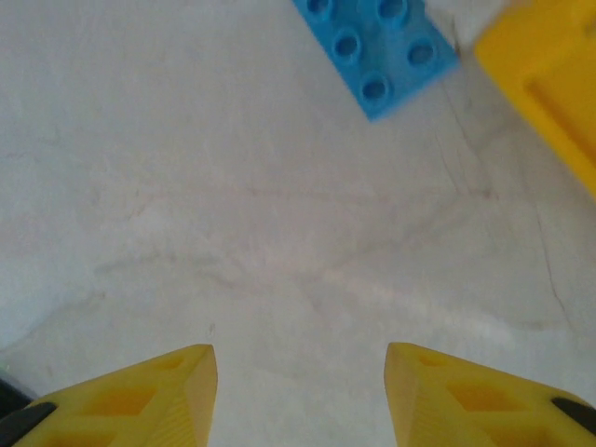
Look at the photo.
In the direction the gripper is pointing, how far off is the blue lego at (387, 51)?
About 0.055 m
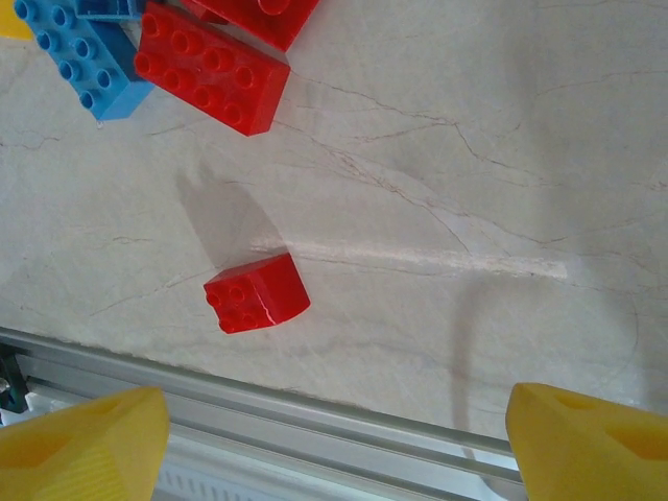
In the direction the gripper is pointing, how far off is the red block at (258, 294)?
About 0.110 m
